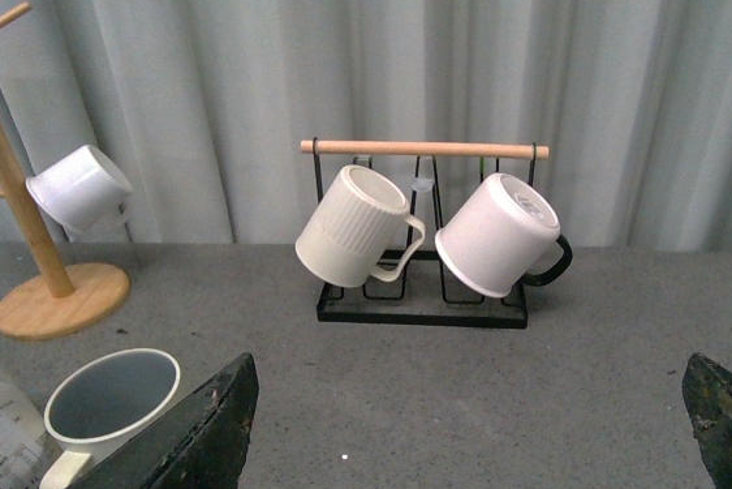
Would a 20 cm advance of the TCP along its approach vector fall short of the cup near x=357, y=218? yes
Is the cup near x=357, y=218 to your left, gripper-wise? yes
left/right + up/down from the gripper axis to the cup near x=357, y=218 left by 6.4 cm, down by 14.3 cm
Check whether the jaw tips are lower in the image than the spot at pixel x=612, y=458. no
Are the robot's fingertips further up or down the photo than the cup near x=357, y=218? down
